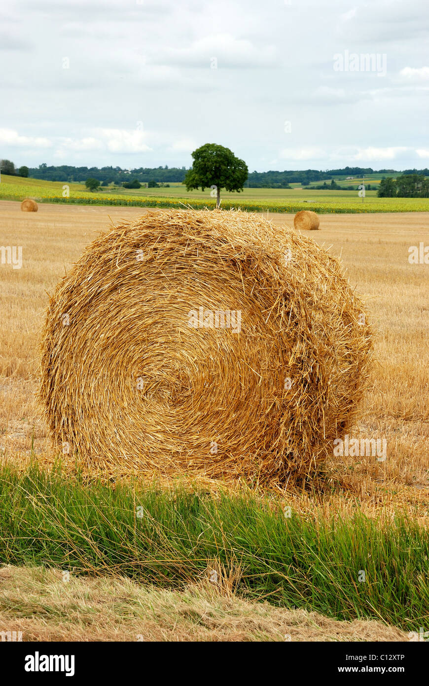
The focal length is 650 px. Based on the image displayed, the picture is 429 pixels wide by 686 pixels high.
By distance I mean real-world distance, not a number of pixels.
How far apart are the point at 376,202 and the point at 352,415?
238 ft

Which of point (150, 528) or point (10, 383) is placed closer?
point (150, 528)

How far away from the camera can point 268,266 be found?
4.83 m

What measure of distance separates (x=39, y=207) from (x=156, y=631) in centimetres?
5241

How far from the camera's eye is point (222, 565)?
11.9ft

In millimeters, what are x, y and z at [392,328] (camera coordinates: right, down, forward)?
(2906, -237, 10539)

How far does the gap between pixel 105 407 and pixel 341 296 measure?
2.28 meters

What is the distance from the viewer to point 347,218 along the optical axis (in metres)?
47.7

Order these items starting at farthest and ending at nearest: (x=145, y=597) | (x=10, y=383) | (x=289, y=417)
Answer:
(x=10, y=383)
(x=289, y=417)
(x=145, y=597)

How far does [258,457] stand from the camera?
16.3ft

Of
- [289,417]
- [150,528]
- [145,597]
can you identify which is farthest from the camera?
[289,417]

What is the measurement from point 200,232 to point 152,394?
1.38m

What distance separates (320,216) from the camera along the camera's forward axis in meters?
53.0

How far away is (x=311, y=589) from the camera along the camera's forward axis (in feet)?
11.2

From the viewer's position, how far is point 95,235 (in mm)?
27000

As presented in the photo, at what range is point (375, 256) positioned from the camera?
21312 mm

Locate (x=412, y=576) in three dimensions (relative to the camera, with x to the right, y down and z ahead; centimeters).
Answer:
(103, 121, 336)

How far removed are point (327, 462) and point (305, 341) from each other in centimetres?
143

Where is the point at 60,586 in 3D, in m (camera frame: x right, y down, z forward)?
(-0.83, 1.30, 3.46)

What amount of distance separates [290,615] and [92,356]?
2.90 metres

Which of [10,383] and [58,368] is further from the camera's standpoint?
[10,383]

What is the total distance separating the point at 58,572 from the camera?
3670 mm

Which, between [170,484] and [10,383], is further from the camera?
[10,383]
